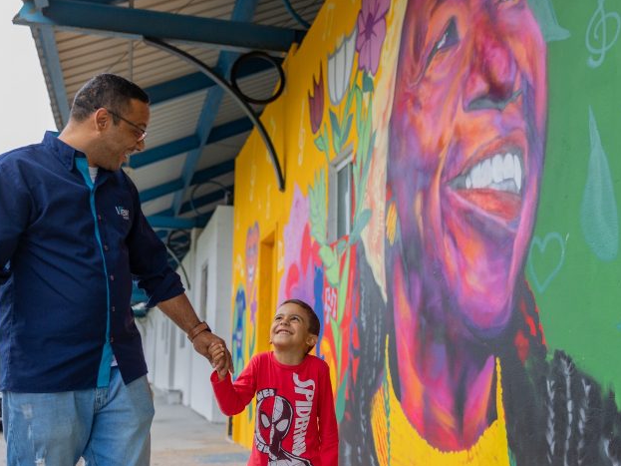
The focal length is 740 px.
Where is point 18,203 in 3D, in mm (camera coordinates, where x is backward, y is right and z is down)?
(-2222, -878, -90)

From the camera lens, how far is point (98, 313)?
2293mm

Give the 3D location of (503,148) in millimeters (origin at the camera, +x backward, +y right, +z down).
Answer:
(-2693, 706, -309)

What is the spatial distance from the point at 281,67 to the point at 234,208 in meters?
3.94

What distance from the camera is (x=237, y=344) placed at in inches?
377

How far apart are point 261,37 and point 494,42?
4.01 metres

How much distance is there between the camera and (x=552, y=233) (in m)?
2.32

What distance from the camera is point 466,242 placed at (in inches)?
116

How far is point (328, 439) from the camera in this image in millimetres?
3131

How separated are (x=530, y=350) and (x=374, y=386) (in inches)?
69.6

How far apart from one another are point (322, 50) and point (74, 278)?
387 cm

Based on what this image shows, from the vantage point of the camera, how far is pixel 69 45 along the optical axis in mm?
6938

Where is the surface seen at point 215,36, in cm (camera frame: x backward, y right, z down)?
(-617, -79, -164)

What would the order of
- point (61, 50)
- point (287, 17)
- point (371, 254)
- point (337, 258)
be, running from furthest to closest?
1. point (287, 17)
2. point (61, 50)
3. point (337, 258)
4. point (371, 254)

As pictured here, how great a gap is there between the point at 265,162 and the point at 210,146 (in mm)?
4097

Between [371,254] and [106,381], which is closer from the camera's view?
[106,381]

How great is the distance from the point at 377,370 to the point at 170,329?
61.7 ft

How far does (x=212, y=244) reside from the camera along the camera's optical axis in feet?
40.5

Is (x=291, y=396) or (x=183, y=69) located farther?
(x=183, y=69)

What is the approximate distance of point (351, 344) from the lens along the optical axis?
456 centimetres

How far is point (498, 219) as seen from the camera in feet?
8.85

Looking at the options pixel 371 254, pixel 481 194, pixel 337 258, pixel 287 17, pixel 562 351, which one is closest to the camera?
pixel 562 351

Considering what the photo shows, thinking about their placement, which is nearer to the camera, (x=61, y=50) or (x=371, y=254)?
(x=371, y=254)
